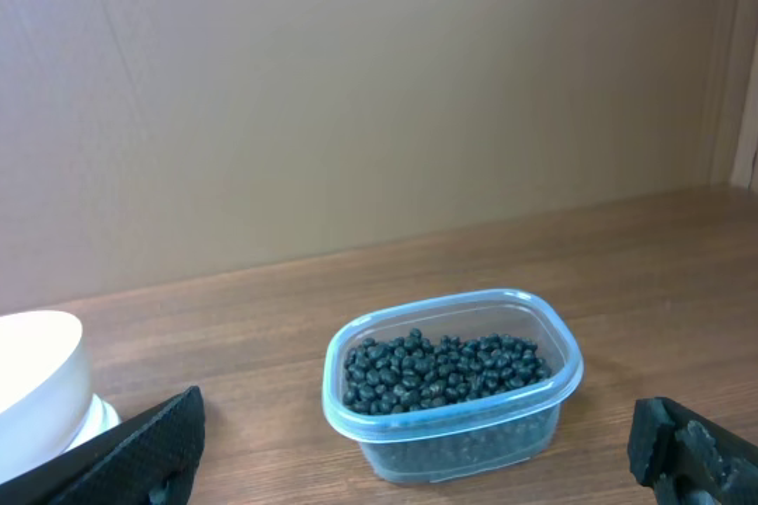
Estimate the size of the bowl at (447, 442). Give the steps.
Real size ≈ 15.5 cm
Edge pixels: (324, 414), (582, 357)
Size in the image = √((582 - 324)² + (414 - 357)²) = 264 px
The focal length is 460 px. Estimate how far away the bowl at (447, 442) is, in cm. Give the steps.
Distance = focal length · real size / size in the image = 460 · 15.5 / 264 = 27.0 cm
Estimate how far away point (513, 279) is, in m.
0.500
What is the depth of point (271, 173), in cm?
57.7
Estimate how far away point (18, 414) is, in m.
0.259
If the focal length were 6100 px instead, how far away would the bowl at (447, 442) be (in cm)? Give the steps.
Distance = focal length · real size / size in the image = 6100 · 15.5 / 264 = 358.1 cm
